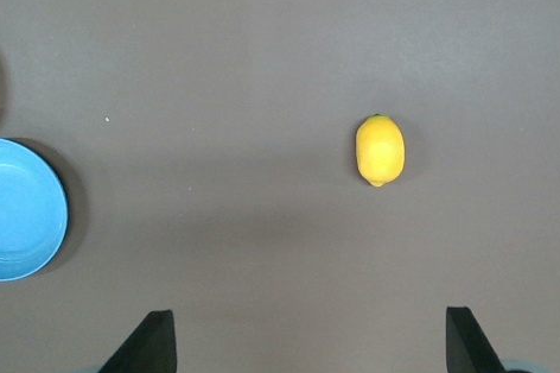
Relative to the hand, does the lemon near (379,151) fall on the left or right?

right

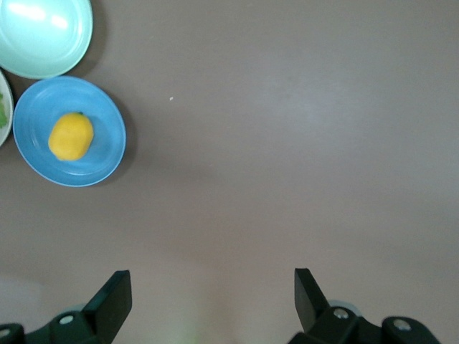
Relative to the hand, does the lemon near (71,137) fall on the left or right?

left

